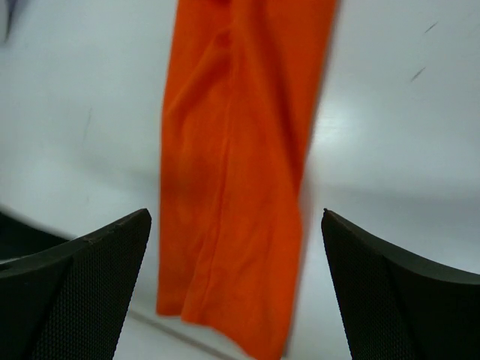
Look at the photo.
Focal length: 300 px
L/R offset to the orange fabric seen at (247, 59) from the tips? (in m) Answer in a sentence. The lateral offset of the orange fabric seen at (247, 59) from the gripper fingertips is 0.006 meters to the right.
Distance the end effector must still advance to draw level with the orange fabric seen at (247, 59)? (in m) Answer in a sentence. The gripper's remaining advance to be level with the orange fabric seen at (247, 59) is 0.193 meters.
